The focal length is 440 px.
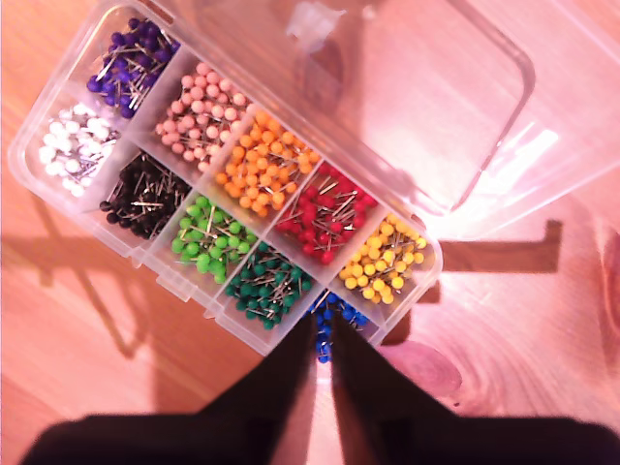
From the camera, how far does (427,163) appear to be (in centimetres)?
14.6

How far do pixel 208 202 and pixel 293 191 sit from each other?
2.7 cm

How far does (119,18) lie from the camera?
12.8 cm

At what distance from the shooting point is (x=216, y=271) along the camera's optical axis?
14.5cm

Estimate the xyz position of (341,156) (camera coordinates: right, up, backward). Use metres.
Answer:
(0.008, 0.025, -0.137)

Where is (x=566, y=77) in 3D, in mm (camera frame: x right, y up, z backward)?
(79, 50, -139)

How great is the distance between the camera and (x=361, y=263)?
0.144 metres

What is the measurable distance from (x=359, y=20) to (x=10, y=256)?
0.146 meters

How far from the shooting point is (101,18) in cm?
12.6

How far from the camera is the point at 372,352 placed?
0.103 meters

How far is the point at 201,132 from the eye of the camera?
13.9 centimetres

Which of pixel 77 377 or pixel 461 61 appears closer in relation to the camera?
pixel 461 61

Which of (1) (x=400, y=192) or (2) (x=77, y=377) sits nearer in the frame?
(1) (x=400, y=192)

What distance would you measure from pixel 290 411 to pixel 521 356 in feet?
0.370

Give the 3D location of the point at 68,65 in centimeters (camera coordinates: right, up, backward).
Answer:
(-7.3, 5.0, -13.0)

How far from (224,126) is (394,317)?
0.084 m

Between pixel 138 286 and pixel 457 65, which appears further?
pixel 138 286

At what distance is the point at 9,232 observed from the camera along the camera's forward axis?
0.513ft

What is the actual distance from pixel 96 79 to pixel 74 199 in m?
0.042

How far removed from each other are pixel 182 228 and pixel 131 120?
36 mm

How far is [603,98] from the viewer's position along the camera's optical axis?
0.140 metres
